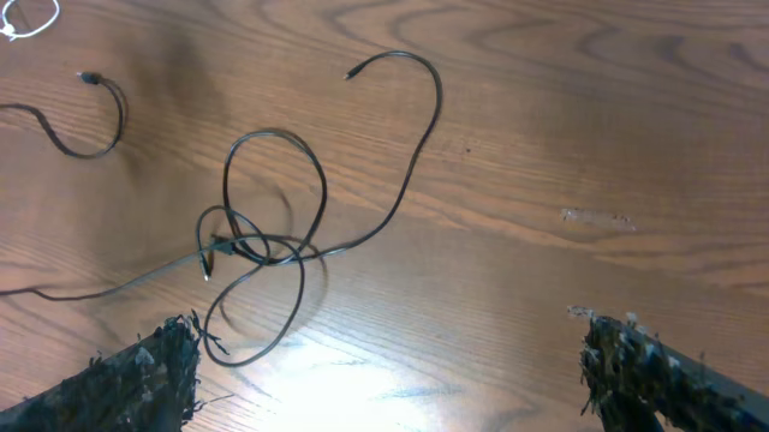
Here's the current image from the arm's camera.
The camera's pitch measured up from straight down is 11 degrees.
